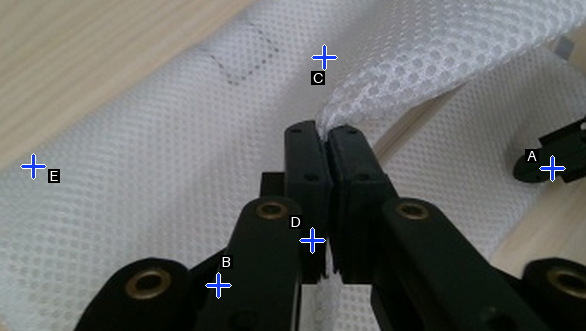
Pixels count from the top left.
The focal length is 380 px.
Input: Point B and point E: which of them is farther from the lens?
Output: point E
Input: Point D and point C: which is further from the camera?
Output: point C
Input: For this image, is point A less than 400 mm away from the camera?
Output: yes
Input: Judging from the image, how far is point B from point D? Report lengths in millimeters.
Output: 32 mm
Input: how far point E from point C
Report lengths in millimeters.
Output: 162 mm
